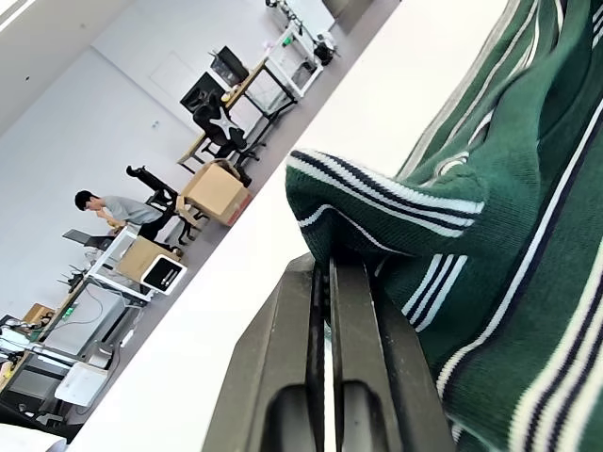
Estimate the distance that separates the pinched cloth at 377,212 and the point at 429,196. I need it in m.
0.013 m

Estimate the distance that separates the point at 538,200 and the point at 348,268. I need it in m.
0.068 m

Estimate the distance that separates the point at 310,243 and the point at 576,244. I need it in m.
0.080 m

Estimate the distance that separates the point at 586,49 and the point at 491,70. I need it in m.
0.068 m

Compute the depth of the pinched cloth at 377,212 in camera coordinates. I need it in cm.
6.8 cm

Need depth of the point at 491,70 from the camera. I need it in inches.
7.3 in

